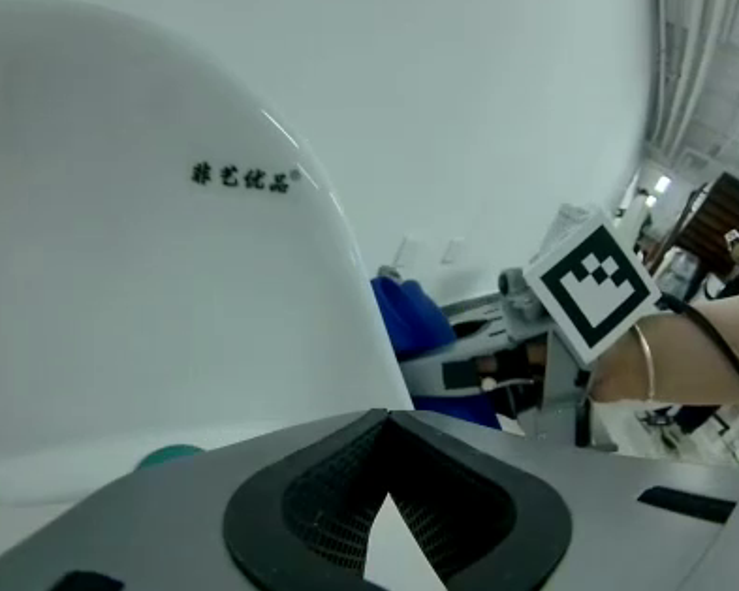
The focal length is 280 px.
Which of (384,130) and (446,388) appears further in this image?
(384,130)

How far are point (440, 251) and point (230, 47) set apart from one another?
0.792 m

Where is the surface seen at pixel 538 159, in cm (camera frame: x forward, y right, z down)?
(95.6, 67.9, -54.1)

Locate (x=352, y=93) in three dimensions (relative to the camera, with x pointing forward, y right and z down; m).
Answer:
(0.436, -0.033, -0.360)

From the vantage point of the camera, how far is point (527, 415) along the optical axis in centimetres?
17.3

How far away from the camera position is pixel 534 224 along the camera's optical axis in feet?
4.280

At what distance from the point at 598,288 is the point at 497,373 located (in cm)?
8.1

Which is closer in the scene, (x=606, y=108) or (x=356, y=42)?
(x=356, y=42)

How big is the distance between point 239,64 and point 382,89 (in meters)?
0.266

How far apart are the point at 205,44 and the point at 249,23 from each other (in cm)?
6.8

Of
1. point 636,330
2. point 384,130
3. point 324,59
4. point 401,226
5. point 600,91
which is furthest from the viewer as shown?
point 600,91

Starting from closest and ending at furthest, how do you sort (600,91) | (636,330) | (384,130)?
(636,330) < (384,130) < (600,91)

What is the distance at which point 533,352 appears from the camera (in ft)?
0.526

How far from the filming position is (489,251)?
1149mm

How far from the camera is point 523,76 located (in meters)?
0.638

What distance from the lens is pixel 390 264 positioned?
80.1cm

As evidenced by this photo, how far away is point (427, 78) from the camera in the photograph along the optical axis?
0.493m

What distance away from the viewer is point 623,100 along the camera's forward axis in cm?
119.2

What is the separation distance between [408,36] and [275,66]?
272mm

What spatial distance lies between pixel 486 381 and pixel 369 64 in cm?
53.3

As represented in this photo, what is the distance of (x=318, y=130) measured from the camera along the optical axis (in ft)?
1.479

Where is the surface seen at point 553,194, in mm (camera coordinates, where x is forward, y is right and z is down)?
(1241, 945, -506)

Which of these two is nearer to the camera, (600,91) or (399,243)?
(399,243)
